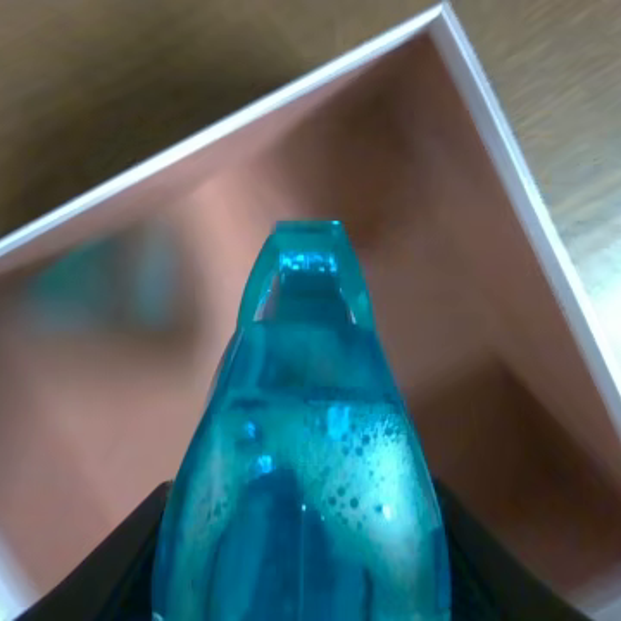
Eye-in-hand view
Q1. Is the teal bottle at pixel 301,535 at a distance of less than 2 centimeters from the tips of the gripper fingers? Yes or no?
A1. no

